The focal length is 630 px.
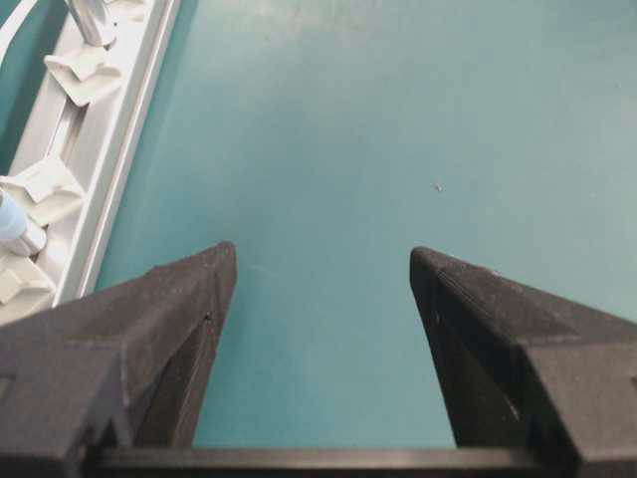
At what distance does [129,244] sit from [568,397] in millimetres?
180

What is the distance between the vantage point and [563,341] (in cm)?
9.4

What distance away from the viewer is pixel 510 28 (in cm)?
26.8

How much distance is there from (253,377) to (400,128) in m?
0.112

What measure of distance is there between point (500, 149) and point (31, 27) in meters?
0.196

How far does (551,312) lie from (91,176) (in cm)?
15.6

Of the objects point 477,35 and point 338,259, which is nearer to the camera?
point 338,259

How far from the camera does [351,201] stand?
242mm

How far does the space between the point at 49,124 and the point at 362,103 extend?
11.8 cm

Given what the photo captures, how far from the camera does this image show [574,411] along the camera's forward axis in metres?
0.086

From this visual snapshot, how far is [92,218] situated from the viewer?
212mm

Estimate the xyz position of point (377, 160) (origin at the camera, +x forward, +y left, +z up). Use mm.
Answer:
(248, -27, 29)

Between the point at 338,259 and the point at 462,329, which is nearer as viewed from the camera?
the point at 462,329

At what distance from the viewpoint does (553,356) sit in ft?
0.296

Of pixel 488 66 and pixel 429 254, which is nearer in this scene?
pixel 429 254

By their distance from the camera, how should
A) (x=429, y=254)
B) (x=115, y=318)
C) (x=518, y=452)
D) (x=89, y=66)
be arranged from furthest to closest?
1. (x=89, y=66)
2. (x=429, y=254)
3. (x=115, y=318)
4. (x=518, y=452)

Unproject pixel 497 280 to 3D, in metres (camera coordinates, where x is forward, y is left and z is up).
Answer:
(0.127, -0.038, -0.009)

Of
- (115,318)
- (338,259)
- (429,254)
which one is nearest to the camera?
(115,318)

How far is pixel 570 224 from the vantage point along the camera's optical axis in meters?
0.243

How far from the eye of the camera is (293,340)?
0.226m

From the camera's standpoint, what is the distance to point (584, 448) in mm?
80

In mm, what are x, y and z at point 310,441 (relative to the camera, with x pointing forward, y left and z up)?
(217, -1, -71)

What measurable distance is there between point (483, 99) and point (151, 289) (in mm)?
179
